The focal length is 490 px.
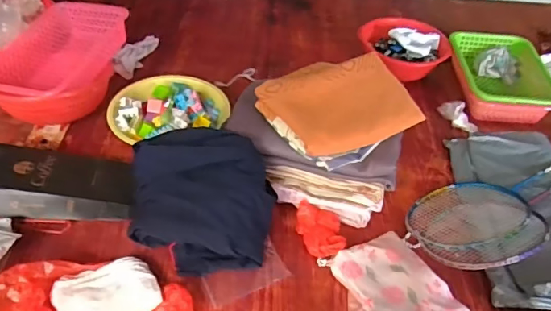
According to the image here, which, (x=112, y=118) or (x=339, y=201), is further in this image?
(x=112, y=118)

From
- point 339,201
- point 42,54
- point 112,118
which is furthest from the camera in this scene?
point 42,54

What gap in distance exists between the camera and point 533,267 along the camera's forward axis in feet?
2.851

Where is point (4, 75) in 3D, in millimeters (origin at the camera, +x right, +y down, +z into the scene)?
(-611, -181, 1124)

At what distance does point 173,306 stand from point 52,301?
0.608ft

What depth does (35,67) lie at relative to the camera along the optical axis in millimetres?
1149

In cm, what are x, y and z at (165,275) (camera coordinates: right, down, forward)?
(-19.2, 20.9, 86.5)

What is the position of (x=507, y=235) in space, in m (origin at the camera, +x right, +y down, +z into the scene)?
(0.410, 0.142, 0.867)

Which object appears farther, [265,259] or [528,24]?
[528,24]

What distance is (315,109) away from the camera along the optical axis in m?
0.891

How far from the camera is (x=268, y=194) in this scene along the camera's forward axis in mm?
873

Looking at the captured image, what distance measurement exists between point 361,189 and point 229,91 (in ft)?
1.566

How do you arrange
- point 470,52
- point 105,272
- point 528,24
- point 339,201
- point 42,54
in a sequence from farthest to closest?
point 528,24, point 470,52, point 42,54, point 339,201, point 105,272

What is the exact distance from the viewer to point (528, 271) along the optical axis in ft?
2.851

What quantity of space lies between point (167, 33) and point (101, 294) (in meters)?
0.856

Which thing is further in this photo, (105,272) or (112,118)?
(112,118)

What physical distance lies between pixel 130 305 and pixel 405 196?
0.565 m

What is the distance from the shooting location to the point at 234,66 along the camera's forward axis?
1296mm

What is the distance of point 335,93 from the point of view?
2.958 ft

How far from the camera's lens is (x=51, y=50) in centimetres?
116.9

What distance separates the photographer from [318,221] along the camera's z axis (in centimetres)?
91.8

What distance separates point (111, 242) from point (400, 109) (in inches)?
22.90

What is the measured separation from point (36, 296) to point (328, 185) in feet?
1.714
